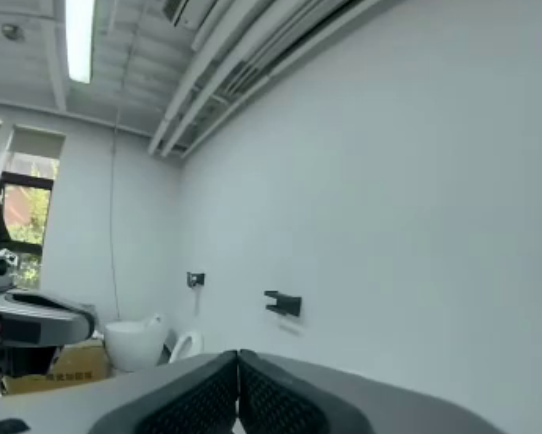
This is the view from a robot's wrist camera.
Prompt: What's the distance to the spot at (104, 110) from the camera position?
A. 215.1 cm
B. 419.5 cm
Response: A. 215.1 cm

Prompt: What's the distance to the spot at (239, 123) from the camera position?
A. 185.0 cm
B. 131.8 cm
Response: A. 185.0 cm

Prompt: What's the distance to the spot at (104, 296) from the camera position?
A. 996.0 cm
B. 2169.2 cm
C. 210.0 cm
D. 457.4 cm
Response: C. 210.0 cm

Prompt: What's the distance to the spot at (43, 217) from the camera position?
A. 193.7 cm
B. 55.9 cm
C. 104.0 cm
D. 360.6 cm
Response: A. 193.7 cm

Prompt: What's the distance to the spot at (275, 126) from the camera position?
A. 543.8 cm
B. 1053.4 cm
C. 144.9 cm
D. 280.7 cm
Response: C. 144.9 cm

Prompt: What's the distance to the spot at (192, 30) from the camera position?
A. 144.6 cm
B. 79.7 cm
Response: A. 144.6 cm

